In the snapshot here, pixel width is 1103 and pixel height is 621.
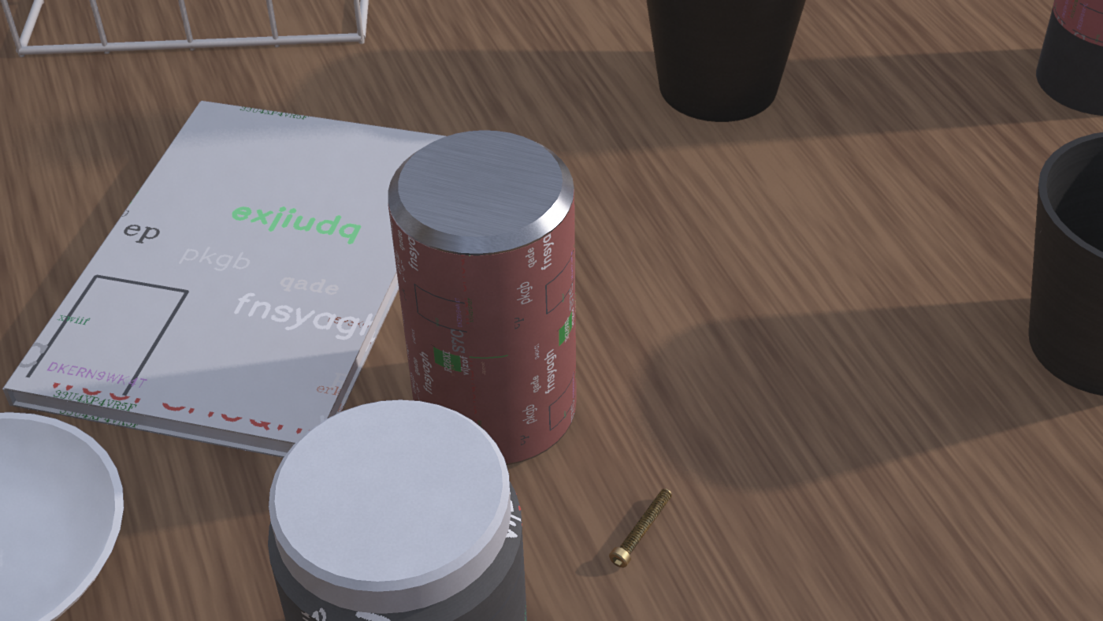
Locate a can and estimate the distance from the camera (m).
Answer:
[489, 284], 0.504 m

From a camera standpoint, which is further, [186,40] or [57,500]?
[186,40]

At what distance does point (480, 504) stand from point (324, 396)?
7.19 inches

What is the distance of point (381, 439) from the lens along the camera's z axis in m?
0.444

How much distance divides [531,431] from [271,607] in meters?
0.117

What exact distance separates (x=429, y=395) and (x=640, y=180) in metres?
0.193

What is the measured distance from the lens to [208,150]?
70.6 cm

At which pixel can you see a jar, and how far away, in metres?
[396, 520], 0.422 metres

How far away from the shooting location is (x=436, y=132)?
731 mm

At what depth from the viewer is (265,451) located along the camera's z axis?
1.922 feet

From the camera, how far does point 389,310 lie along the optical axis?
64.3 centimetres

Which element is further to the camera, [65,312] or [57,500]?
[65,312]

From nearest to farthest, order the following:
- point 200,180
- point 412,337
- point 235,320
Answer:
point 412,337 → point 235,320 → point 200,180

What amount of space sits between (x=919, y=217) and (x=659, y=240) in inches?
4.80

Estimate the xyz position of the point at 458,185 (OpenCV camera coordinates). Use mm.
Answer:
(-33, -44, 513)

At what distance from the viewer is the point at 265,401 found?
59.1cm

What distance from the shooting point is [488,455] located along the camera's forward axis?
0.439 meters

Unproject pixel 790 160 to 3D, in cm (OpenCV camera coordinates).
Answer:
(11.6, -7.3, 71.1)

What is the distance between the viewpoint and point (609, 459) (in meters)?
0.581
